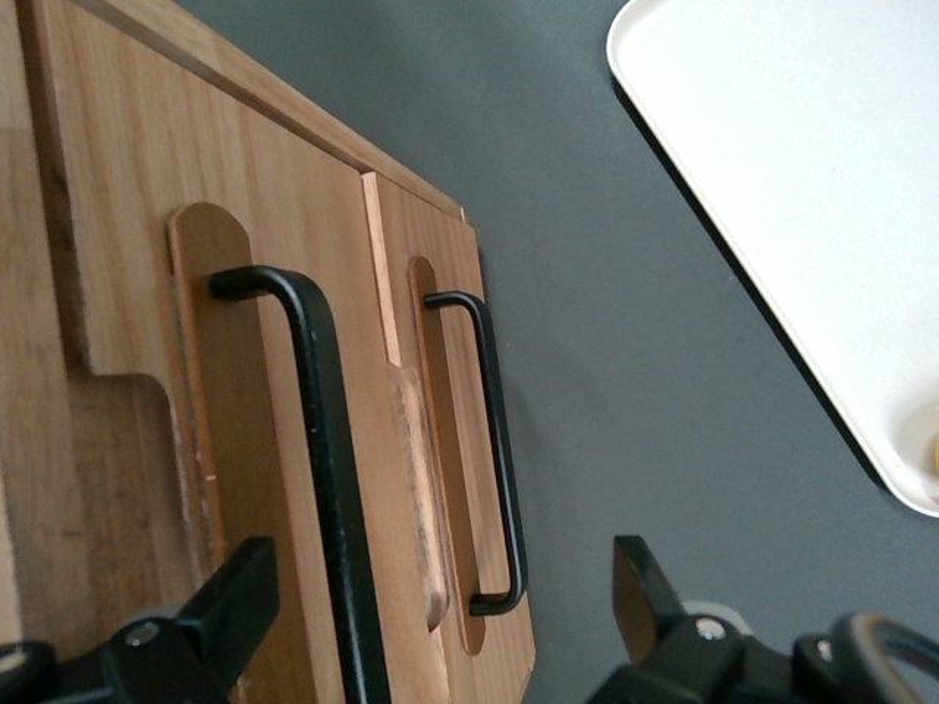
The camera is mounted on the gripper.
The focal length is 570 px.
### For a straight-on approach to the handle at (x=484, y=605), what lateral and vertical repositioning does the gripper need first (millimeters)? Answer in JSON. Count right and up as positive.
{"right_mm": 13, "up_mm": -94}

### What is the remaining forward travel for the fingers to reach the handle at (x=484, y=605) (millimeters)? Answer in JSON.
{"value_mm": 126}

